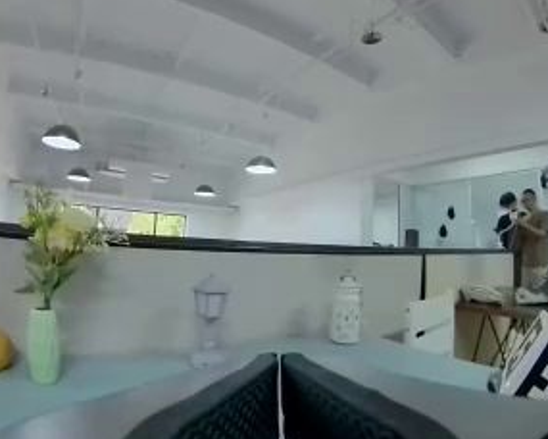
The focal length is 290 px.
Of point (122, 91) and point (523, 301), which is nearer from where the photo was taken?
point (523, 301)

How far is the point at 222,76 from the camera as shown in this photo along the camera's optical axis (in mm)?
4294

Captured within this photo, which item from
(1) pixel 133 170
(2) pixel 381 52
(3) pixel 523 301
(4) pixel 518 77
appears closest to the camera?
(3) pixel 523 301

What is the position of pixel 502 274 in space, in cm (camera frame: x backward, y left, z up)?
(-195.2, -182.1, -44.6)

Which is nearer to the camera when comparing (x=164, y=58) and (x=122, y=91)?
(x=164, y=58)

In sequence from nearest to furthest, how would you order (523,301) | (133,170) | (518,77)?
(523,301), (518,77), (133,170)

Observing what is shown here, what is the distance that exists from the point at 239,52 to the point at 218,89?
29.34 inches

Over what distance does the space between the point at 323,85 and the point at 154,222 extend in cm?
382.0

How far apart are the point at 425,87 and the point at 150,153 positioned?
16.814ft

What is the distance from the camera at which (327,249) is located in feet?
3.054

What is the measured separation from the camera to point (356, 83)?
13.861 feet

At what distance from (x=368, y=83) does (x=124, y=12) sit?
3.581 meters

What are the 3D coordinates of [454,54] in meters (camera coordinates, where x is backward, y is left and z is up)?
(-3.043, -2.301, 2.085)

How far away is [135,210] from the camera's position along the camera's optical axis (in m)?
5.082

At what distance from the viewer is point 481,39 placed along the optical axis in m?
2.829

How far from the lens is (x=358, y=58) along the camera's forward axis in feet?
12.565

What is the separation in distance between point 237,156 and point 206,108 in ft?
4.452

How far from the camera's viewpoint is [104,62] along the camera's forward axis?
3474 mm

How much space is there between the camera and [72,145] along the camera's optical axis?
3217 millimetres

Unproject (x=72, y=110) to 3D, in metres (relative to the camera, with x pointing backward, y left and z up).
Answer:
(-4.329, 3.556, 1.902)

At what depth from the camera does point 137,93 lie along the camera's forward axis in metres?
4.359

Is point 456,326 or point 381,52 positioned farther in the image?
point 381,52

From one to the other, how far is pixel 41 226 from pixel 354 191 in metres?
4.875
